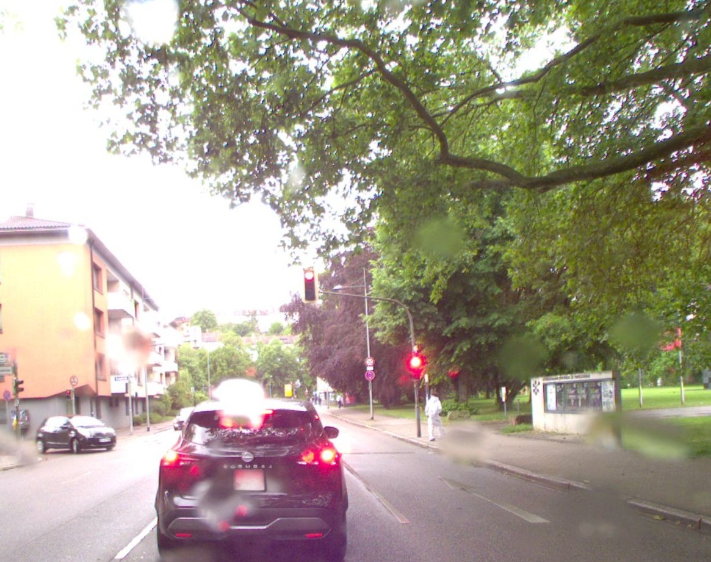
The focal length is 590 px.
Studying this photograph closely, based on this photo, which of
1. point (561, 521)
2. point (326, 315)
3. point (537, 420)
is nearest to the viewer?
point (561, 521)

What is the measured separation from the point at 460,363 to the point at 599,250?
19.1 metres

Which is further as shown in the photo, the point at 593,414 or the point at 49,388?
the point at 49,388

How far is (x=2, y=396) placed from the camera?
3055 cm

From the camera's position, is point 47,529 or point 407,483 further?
point 407,483

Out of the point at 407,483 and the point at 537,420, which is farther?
the point at 537,420

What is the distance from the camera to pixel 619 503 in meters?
8.73

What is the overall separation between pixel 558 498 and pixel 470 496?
1.29m

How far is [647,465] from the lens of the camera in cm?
1123

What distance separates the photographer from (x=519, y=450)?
51.1 ft

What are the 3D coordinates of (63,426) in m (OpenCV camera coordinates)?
(-11.21, 5.37, 20.82)

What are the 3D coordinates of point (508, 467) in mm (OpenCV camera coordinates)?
(3224, 3974, 12814)

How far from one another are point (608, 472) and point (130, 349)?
35273 millimetres

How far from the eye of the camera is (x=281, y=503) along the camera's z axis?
490 cm

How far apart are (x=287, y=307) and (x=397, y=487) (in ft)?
177

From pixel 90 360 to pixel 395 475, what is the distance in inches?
1022

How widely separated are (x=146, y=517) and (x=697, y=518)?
6768 mm

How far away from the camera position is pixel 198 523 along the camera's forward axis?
4652mm

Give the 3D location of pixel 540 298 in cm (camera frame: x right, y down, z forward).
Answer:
(914, 112, 3218)

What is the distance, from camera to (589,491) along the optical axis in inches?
374

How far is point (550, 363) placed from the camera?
32.7m

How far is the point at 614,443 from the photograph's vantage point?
1457cm

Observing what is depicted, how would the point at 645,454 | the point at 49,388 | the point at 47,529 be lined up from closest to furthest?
the point at 47,529, the point at 645,454, the point at 49,388
